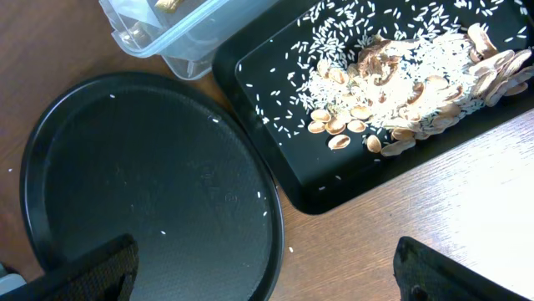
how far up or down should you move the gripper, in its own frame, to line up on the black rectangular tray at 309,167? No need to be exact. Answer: Down 7 cm.
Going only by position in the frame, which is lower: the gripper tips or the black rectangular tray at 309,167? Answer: The gripper tips.
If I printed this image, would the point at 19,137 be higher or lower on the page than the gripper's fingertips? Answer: Higher.
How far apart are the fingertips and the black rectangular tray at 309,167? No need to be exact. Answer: Around 21 cm.
